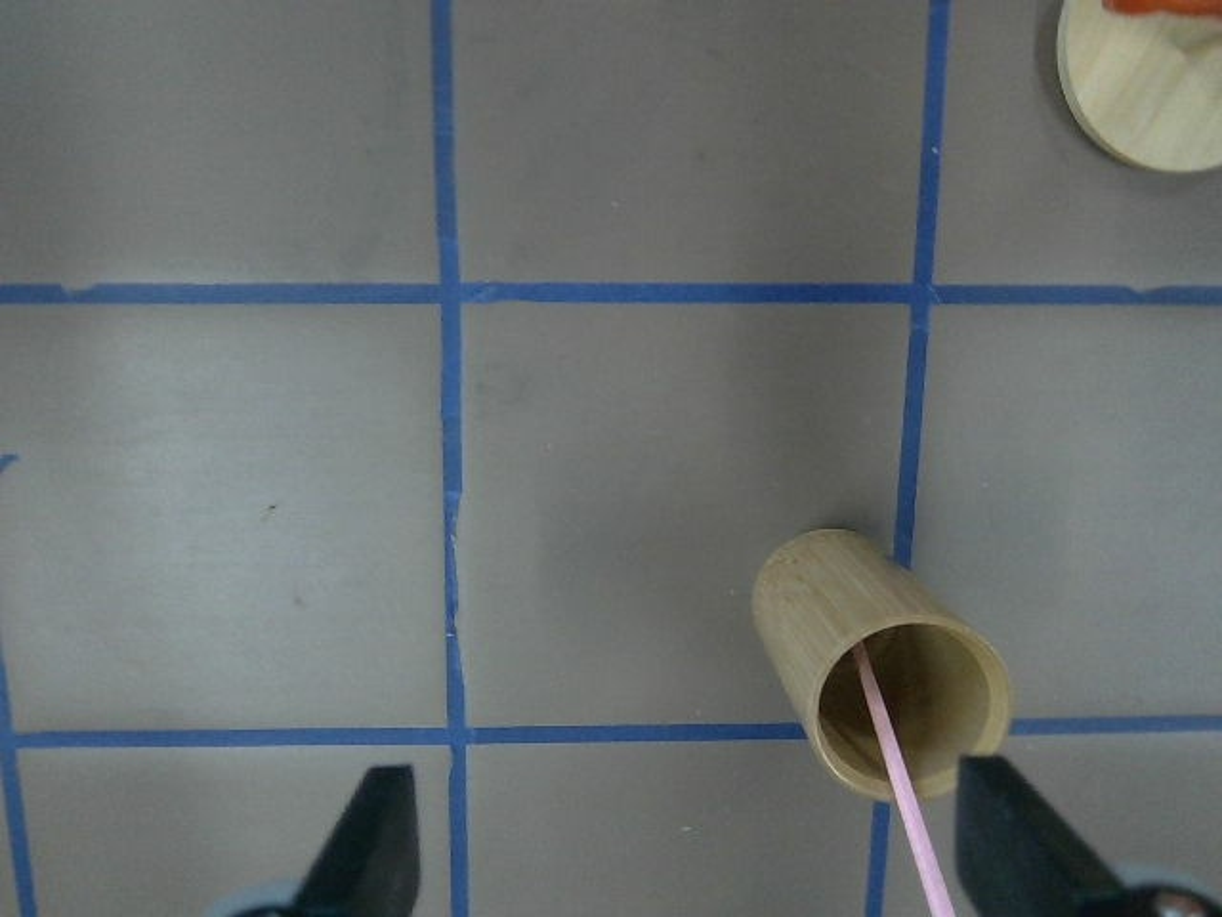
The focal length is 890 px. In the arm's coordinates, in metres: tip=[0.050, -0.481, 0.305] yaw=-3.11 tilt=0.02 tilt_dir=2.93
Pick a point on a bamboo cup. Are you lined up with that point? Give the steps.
Bamboo cup: pixel (829, 593)
Going straight down, the gripper lands at: (628, 501)
Gap right in the picture ≈ 0.085 m
Gap up in the picture ≈ -0.029 m
Picture right, in the arm's axes = (cos(yaw), sin(yaw)) = (cos(-3.11), sin(-3.11)) = (-1.000, -0.032)
Picture up, in the arm's axes = (-sin(yaw), cos(yaw)) = (0.032, -1.000)
Move = gap right · picture right + gap up · picture up = 0.085 · (-1.000, -0.032) + (-0.029) · (0.032, -1.000) = (-0.086, 0.026) m
Target = tip + move = (0.050, -0.481) + (-0.086, 0.026) = (-0.036, -0.455) m
Length of the move = √((-0.086)² + 0.026²) = 0.090 m
Lined up (within 0.02 m)? 0.090 ≥ 0.02, so no
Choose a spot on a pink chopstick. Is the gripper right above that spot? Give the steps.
Pink chopstick: pixel (905, 797)
Going straight down, the gripper lands at: (628, 501)
Gap right in the picture ≈ 0.105 m
Gap up in the picture ≈ -0.100 m
Picture right, in the arm's axes = (cos(yaw), sin(yaw)) = (cos(-3.11), sin(-3.11)) = (-1.000, -0.032)
Picture up, in the arm's axes = (-sin(yaw), cos(yaw)) = (0.032, -1.000)
Move = gap right · picture right + gap up · picture up = 0.105 · (-1.000, -0.032) + (-0.100) · (0.032, -1.000) = (-0.108, 0.097) m
Target = tip + move = (0.050, -0.481) + (-0.108, 0.097) = (-0.058, -0.384) m
Length of the move = √((-0.108)² + 0.097²) = 0.145 m
Lined up (within 0.02 m)? 0.145 ≥ 0.02, so no
